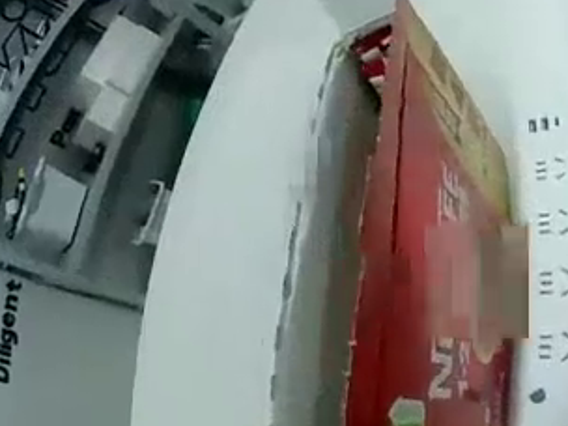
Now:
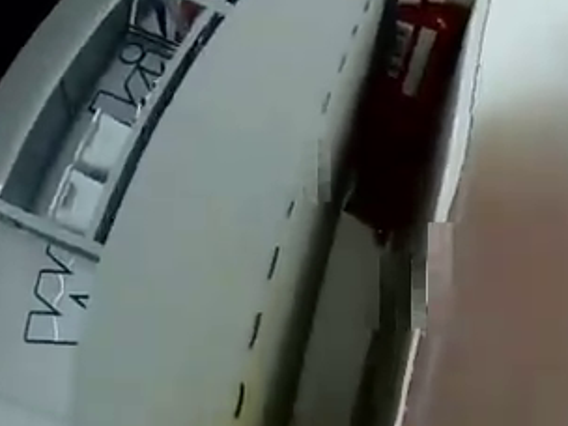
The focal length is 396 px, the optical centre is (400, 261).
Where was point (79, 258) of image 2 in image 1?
out of view
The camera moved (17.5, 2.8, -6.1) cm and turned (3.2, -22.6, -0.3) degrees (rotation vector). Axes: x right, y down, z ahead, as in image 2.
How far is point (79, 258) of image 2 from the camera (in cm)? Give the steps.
Same point in image 1: out of view, so can't triangulate
Depth ≈ 175.3 cm
